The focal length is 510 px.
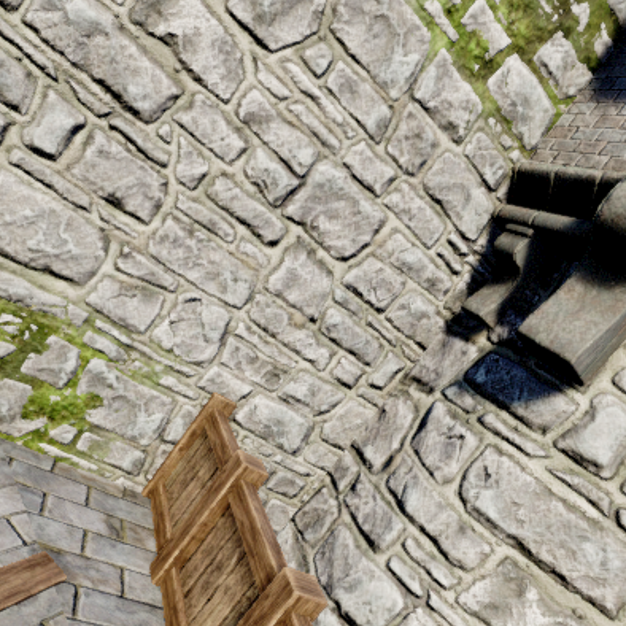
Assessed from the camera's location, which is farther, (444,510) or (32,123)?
(444,510)

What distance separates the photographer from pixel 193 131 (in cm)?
385

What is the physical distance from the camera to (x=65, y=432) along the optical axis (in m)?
4.19

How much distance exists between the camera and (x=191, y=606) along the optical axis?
3282 millimetres

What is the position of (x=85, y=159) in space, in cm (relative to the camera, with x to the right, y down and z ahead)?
(-161, -105, 366)

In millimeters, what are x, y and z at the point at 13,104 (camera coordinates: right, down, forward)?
(-1957, -1336, 3415)

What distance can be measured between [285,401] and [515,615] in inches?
103

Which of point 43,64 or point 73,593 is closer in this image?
point 73,593

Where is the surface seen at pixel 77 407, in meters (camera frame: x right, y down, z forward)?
(-2.00, 0.81, 4.16)

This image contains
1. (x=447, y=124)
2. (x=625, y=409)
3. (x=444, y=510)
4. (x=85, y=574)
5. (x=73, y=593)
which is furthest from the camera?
(x=447, y=124)

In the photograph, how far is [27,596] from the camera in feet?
9.23

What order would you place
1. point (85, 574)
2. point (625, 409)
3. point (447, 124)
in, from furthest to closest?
point (447, 124) > point (625, 409) > point (85, 574)

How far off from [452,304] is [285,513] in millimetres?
2828

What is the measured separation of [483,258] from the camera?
5.14 metres

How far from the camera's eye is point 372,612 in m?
4.14

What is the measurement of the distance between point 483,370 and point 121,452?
10.9ft

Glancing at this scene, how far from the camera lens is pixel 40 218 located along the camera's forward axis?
12.0ft

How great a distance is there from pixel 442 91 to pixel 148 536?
445cm

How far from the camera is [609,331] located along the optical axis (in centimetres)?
367

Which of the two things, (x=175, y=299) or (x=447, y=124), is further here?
(x=447, y=124)

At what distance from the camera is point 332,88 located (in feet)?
13.5

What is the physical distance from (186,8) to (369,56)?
4.52ft

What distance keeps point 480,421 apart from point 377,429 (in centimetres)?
117
